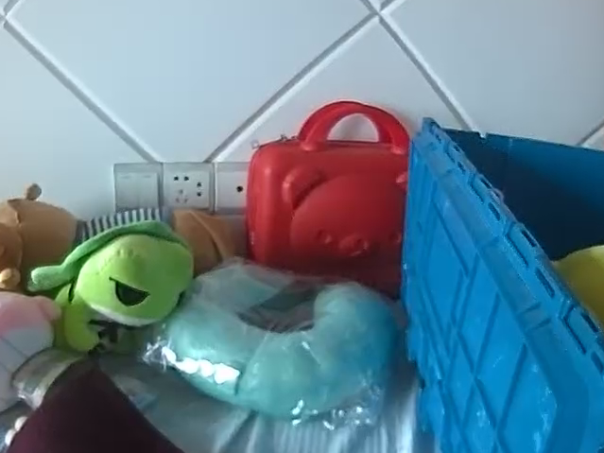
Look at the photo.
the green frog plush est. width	4.5 inches
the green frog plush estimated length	6.6 inches
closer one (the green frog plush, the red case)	the green frog plush
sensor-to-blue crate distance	11.7 inches
